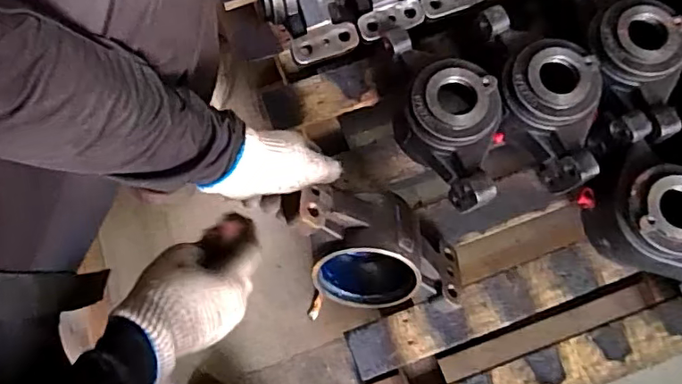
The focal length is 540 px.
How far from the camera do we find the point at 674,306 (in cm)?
66.9

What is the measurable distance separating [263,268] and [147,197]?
0.189m

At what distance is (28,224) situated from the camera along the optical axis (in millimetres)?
387

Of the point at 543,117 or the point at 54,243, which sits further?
the point at 543,117

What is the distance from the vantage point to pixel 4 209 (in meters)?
0.378

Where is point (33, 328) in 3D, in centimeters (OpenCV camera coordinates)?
(-22.0, 9.7, 36.7)

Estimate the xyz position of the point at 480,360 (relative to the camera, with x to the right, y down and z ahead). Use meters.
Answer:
(0.174, 0.212, 0.712)

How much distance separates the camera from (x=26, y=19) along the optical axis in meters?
0.300

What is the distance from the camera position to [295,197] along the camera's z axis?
0.512m

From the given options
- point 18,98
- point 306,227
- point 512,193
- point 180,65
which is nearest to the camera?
point 18,98

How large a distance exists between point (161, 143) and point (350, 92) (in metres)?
0.349

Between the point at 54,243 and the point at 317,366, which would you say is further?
the point at 317,366

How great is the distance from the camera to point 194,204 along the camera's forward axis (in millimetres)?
743

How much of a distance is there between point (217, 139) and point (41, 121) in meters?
0.141

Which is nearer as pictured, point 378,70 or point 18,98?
point 18,98

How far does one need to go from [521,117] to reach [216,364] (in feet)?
1.637

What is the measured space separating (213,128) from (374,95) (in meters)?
0.326

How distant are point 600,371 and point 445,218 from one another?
0.236 metres

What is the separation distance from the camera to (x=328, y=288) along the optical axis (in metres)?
0.600

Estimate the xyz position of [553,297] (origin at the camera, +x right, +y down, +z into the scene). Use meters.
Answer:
(0.243, 0.122, 0.662)

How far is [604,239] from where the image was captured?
64.5cm

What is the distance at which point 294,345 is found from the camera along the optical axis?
72.7 cm

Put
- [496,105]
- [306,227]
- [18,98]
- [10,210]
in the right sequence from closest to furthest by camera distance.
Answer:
[18,98]
[10,210]
[306,227]
[496,105]
